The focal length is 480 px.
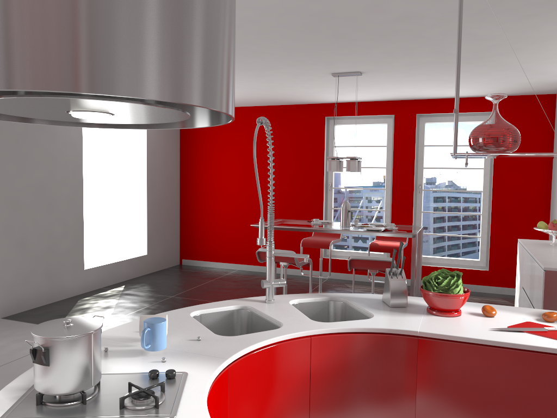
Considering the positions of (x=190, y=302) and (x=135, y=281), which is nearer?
(x=190, y=302)

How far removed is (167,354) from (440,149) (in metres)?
5.79

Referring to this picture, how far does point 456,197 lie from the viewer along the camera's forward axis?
21.9ft

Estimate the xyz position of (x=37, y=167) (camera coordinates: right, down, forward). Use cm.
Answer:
(-269, -46, 538)

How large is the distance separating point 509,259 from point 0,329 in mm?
6000

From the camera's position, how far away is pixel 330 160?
5012mm

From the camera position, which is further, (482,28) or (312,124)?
(312,124)

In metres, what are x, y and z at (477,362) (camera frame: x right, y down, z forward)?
(0.81, 0.62, 1.95)

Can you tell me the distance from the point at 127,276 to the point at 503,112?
5.59m

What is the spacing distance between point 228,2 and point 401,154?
6.06 meters

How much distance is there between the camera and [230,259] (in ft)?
25.7

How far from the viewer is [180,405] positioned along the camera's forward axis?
134 centimetres

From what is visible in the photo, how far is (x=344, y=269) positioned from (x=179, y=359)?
5654mm

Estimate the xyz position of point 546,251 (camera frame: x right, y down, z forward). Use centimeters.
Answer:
(242, 38, 436)

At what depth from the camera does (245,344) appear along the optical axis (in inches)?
72.2

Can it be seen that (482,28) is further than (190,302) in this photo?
No

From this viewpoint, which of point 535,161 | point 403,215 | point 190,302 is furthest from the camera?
point 403,215

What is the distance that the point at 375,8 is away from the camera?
3087 mm

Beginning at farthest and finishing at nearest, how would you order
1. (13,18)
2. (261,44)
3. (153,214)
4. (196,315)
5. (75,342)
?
1. (153,214)
2. (261,44)
3. (196,315)
4. (75,342)
5. (13,18)

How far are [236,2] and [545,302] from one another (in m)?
3.04

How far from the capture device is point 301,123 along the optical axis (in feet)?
23.8

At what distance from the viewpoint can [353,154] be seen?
7.14 m

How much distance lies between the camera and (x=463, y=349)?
6.46ft
